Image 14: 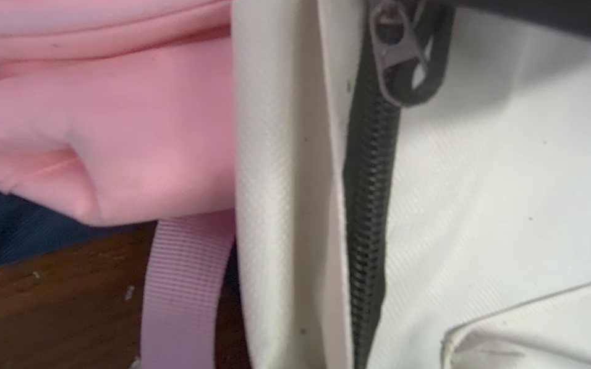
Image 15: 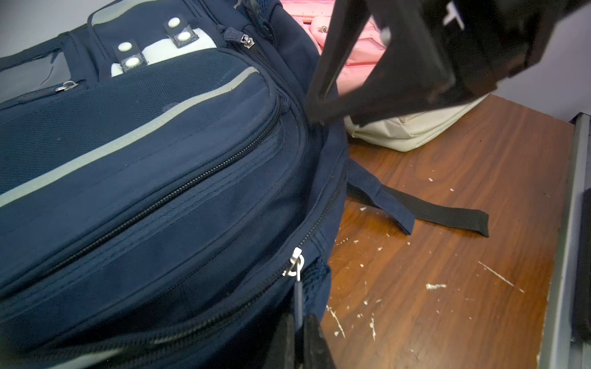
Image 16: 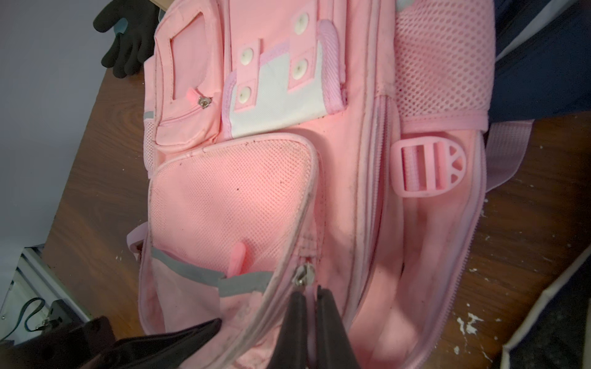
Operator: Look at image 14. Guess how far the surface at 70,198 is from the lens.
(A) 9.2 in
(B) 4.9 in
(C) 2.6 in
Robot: B
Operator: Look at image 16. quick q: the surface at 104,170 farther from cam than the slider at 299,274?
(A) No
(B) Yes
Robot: B
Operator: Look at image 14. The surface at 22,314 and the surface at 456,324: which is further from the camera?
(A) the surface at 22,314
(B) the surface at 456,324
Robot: A
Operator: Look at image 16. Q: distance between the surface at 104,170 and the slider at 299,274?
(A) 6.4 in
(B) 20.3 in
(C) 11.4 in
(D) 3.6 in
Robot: B
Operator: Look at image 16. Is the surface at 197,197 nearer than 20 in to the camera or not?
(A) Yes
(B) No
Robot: A
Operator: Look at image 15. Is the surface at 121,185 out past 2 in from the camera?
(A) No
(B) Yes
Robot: B
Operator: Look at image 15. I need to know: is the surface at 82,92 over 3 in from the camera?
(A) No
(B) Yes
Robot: B
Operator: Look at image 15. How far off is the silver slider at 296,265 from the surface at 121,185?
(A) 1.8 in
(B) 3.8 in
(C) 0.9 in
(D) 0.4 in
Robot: B
